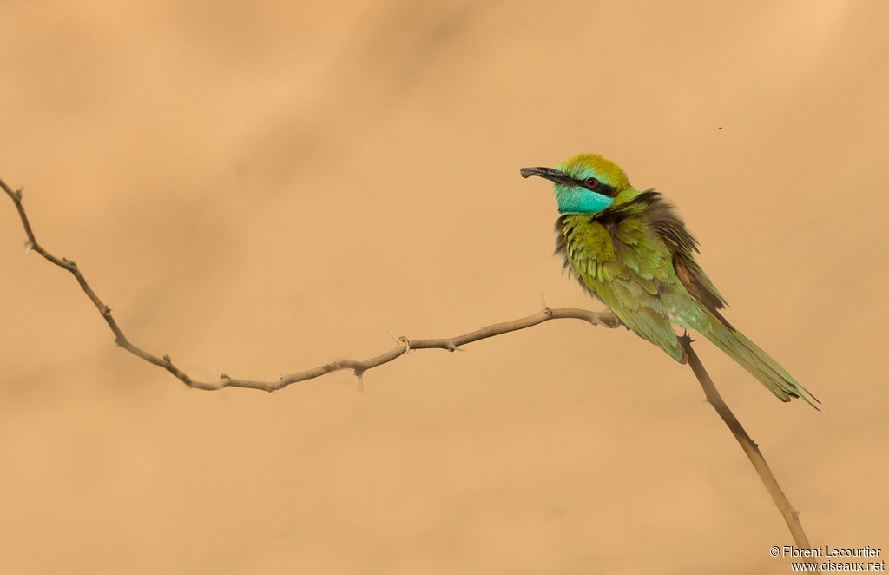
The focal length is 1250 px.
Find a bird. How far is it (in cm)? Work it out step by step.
Position in the image: (645, 266)
Edges: (523, 168), (816, 407)
Apparent size = √((816 − 523)² + (407 − 168)²) = 378 px
Actual size ≈ 16.5 cm
Depth = focal length × actual size / apparent size = 1250 × 16.5 / 378 = 54.6 cm
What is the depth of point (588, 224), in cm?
56.4
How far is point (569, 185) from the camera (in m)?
0.58
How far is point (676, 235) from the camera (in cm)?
54.4
